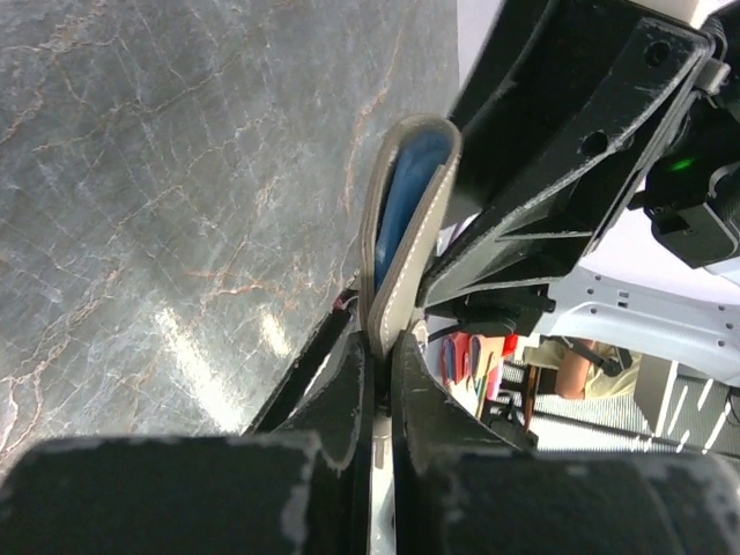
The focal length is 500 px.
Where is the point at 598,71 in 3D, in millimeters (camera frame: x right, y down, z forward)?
(79, -71, 169)

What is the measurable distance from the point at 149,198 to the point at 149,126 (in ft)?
0.099

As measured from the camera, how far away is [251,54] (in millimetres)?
269

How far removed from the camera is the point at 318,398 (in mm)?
95

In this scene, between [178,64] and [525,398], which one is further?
[525,398]

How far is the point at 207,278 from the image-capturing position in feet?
0.859

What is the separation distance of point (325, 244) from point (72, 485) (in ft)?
1.127

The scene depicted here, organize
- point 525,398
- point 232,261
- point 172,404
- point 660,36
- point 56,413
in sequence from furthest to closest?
point 525,398
point 232,261
point 172,404
point 56,413
point 660,36

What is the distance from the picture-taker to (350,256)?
41.5cm

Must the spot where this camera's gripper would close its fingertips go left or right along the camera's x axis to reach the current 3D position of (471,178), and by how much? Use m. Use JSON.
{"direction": "right", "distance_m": 0.036}

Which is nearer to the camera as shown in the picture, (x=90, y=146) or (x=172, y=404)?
(x=90, y=146)

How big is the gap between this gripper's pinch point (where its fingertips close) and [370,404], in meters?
0.056

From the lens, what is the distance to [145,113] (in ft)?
0.699

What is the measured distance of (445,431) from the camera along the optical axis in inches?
3.08

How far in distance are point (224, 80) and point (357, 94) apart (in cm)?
15.3

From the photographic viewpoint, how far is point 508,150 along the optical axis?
195 millimetres

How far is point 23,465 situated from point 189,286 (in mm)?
227

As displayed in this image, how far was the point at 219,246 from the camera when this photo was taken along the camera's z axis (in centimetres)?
26.7

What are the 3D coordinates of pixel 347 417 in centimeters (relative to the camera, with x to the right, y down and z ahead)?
(-0.4, 2.4, 8.5)

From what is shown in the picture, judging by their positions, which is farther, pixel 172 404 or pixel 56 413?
pixel 172 404

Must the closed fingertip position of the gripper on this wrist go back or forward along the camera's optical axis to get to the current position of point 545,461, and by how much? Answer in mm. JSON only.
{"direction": "back", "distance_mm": 117}

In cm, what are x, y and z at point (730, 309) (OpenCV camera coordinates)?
(32.1, 2.8, 42.9)

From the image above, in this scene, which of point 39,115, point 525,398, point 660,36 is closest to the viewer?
point 660,36

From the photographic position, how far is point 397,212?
133 millimetres

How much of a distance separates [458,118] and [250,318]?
0.174 metres

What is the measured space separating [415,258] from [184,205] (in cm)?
14.9

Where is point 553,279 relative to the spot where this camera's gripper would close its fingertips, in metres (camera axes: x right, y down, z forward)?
(0.073, -0.018, 0.060)
